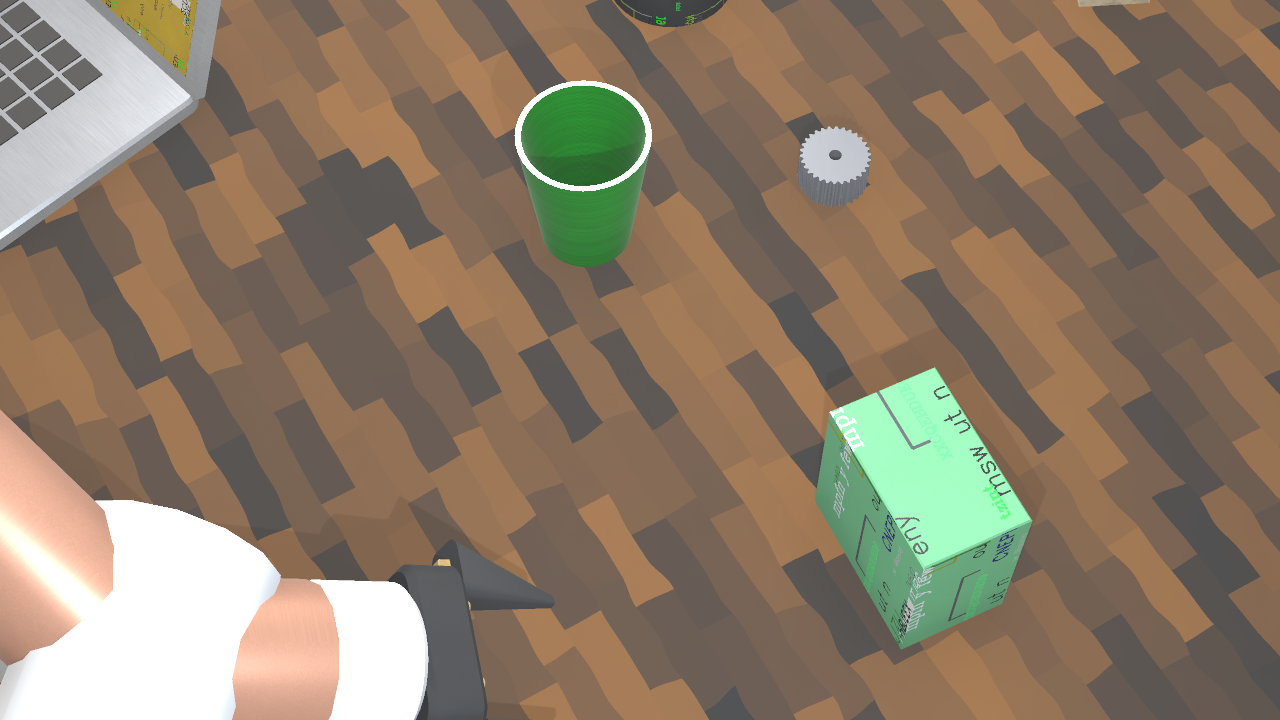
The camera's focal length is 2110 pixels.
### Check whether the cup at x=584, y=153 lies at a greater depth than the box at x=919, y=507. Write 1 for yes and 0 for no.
1

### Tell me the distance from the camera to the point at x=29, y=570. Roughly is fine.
About 76 cm.

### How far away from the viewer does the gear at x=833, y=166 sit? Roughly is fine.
The gear at x=833, y=166 sits about 113 cm away.

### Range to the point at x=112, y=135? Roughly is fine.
Estimated at 115 cm.

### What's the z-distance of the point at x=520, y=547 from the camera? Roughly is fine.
That's 104 cm.

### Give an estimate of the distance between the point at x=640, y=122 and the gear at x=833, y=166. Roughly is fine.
About 12 cm.

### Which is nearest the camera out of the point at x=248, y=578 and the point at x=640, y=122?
Pretty sure it's the point at x=248, y=578.

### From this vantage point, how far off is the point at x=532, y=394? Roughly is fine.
The point at x=532, y=394 sits about 108 cm away.

